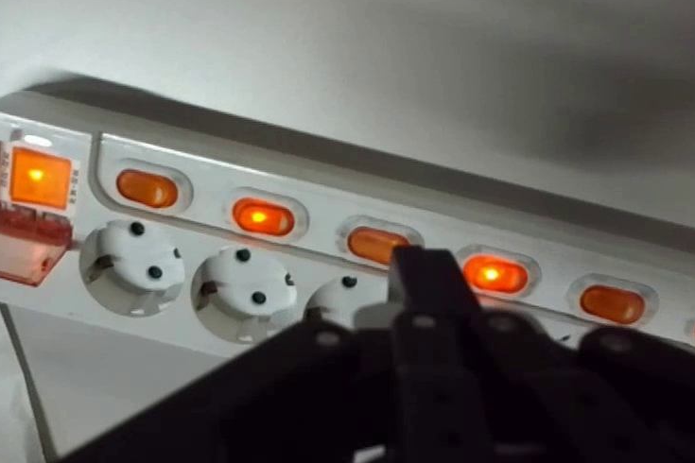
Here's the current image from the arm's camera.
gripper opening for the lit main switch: 0.022 meters
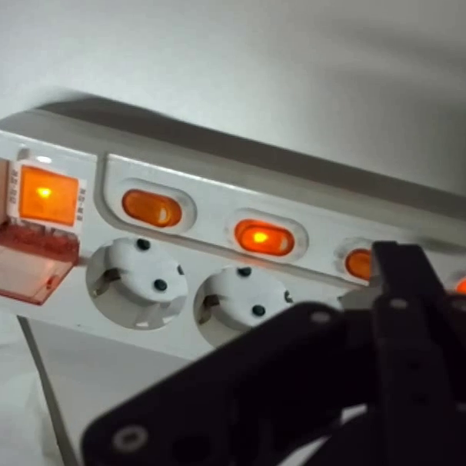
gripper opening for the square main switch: 0.022 meters
